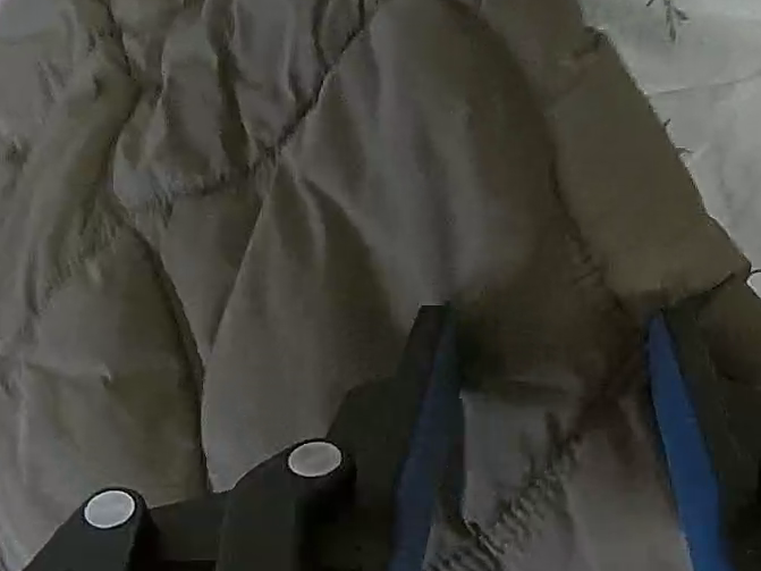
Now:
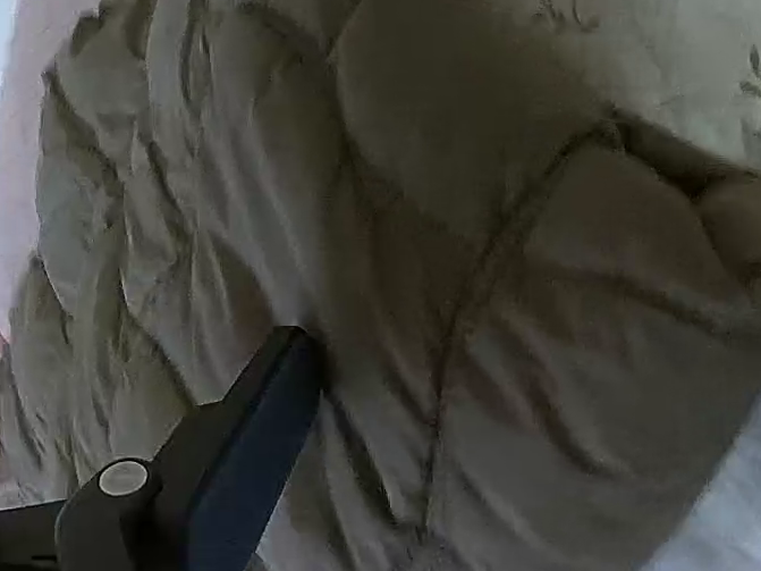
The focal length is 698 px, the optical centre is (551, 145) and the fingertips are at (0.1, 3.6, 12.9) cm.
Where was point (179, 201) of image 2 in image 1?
[248, 123]
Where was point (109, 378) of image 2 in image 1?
[60, 257]
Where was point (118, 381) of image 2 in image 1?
[76, 267]
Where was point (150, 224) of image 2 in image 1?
[196, 127]
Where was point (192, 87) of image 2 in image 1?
[325, 31]
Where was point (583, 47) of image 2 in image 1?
[685, 170]
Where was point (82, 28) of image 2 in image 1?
out of view
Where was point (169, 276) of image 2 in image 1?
[203, 192]
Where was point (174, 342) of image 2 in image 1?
[185, 261]
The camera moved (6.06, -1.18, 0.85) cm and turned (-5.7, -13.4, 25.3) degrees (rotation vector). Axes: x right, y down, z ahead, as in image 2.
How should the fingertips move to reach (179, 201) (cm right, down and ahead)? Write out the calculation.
Same point in image 1: (248, 123)
Lens distortion: too large to triangulate
Depth ~ 16.5 cm
Right of the camera ~ -9.8 cm
Down from the camera ~ 1.5 cm
From the fingertips = (right, down, depth) - fingertips = (-9.8, 1.5, 16.5) - (0.1, 3.6, 12.9) = (-9.9, -2.1, 3.6) cm
Between the fingers? no
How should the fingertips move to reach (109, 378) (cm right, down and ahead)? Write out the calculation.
Same point in image 1: (60, 257)
Lens distortion: too large to triangulate
Depth ~ 17.4 cm
Right of the camera ~ -13.6 cm
Down from the camera ~ 7.1 cm
From the fingertips = (right, down, depth) - fingertips = (-13.6, 7.1, 17.4) - (0.1, 3.6, 12.9) = (-13.7, 3.5, 4.5) cm
Between the fingers? no
